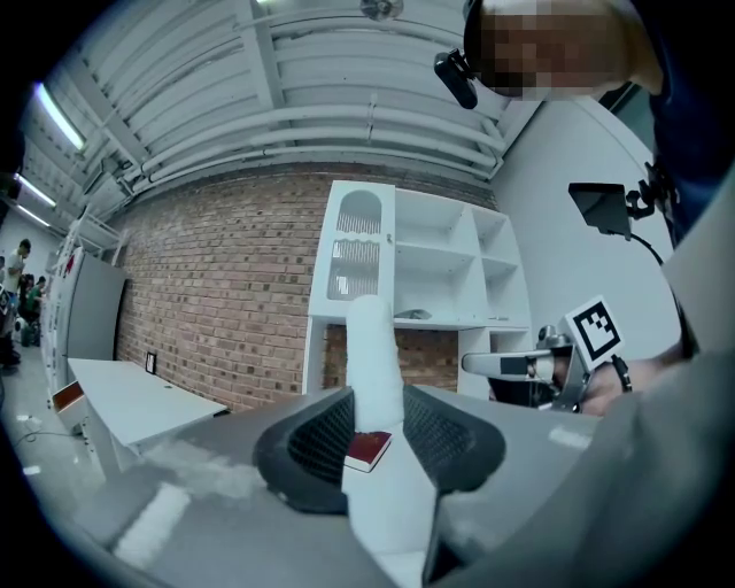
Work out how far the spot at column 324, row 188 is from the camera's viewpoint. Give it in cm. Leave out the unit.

108.5

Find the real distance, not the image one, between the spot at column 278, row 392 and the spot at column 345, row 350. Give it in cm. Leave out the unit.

42.0

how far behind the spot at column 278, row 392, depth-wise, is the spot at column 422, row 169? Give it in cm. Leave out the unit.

44.1

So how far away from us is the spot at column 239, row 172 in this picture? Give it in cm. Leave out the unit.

111.0

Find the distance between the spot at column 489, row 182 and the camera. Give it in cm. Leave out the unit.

126.2

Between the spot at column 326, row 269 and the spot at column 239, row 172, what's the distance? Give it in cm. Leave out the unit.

148.9

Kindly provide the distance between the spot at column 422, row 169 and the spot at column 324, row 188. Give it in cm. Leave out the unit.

81.8

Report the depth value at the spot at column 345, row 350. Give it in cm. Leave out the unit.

85.0

